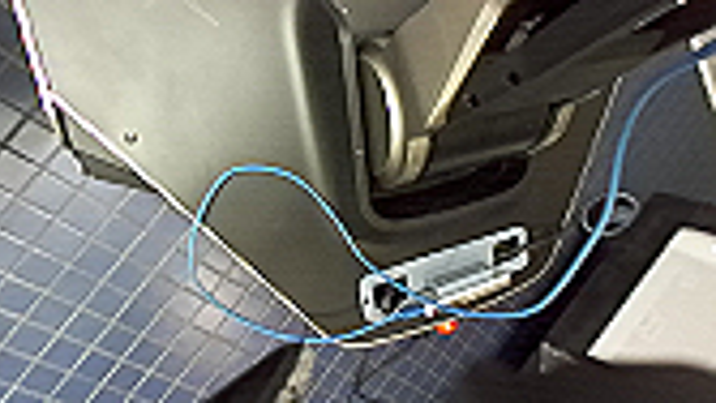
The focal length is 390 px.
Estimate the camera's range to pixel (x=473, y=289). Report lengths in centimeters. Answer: Pixel (x=473, y=289) sits about 40.4 cm away.
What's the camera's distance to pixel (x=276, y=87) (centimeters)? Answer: 33.0 cm.
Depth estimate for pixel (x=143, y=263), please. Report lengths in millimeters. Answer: Somewhere near 606 mm.
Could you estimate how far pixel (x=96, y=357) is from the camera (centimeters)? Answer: Depth: 60.9 cm.
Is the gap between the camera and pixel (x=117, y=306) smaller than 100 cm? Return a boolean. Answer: true
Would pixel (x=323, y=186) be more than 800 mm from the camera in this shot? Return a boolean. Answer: false
